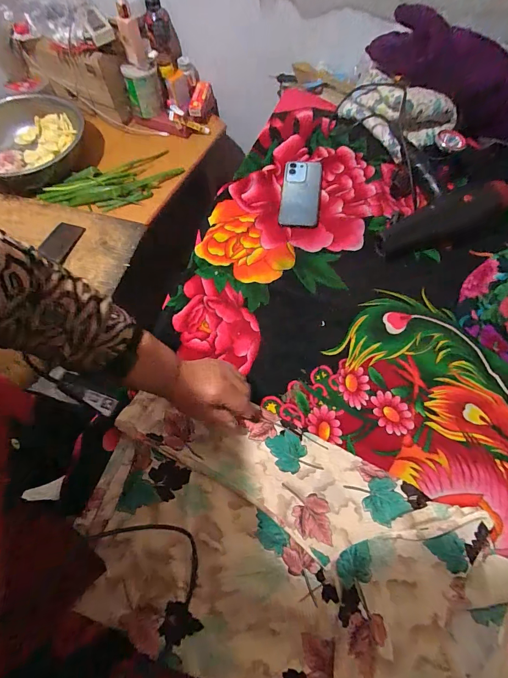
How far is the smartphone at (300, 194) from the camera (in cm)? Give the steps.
Edges: (302, 161), (297, 227)
Real size parallel to the image plane ≈ 13.5 cm
Apparent size = √((302 - 297)² + (227 - 161)²) = 66 px
Focal length ≈ 340 px
Distance = focal length × real size / apparent size = 340 × 13.5 / 66 = 69.5 cm
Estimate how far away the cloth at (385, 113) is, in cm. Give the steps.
Edges: (359, 80), (435, 142)
Real size parallel to the image plane ≈ 20.4 cm
Apparent size = √((435 - 359)² + (142 - 80)²) = 98 px
Distance = focal length × real size / apparent size = 340 × 20.4 / 98 = 70.8 cm
